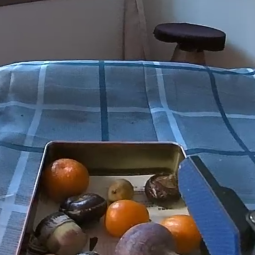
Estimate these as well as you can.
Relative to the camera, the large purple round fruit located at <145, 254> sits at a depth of 18 centimetres.
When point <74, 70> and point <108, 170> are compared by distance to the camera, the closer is point <108, 170>.
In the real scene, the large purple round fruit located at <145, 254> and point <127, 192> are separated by 10 centimetres, point to point.
